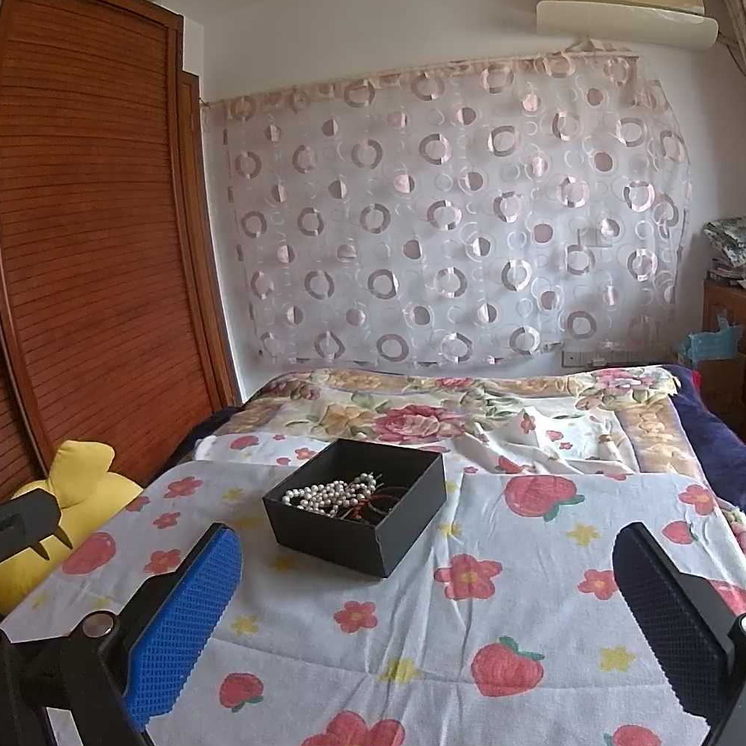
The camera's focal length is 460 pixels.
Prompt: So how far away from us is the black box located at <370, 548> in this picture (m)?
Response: 0.351 meters

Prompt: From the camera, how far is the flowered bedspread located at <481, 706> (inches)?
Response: 9.5 inches

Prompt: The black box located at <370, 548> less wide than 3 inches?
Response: No

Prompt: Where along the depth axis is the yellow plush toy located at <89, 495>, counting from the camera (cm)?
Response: 64.6 centimeters

